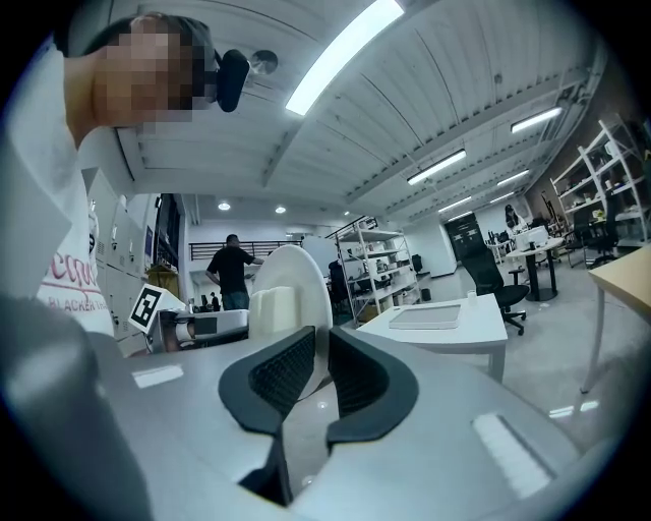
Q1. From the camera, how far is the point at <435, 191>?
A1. about 3.31m

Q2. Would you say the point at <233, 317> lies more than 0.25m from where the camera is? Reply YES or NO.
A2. NO

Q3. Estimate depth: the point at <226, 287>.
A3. about 1.88m

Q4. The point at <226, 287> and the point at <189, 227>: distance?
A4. about 6.21m

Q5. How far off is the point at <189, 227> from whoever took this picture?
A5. about 5.53m

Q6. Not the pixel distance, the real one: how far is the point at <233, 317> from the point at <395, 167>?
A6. about 3.04m

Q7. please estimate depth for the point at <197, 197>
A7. about 4.56m

